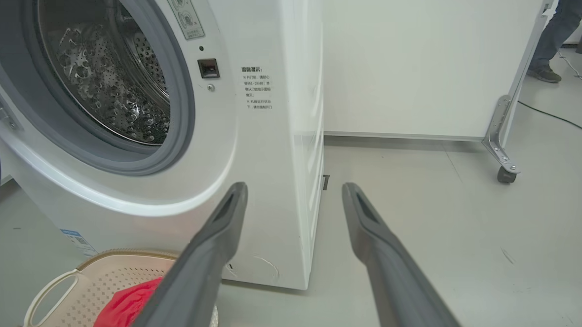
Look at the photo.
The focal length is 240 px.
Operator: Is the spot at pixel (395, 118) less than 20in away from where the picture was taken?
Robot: nope
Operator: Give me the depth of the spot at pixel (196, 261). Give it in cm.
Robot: Maybe 6.9cm.
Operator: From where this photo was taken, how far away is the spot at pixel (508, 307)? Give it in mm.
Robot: Depth: 457mm.
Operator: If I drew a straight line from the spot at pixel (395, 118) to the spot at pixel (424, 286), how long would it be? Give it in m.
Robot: I get 0.903m.
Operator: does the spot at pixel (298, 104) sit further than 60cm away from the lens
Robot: nope
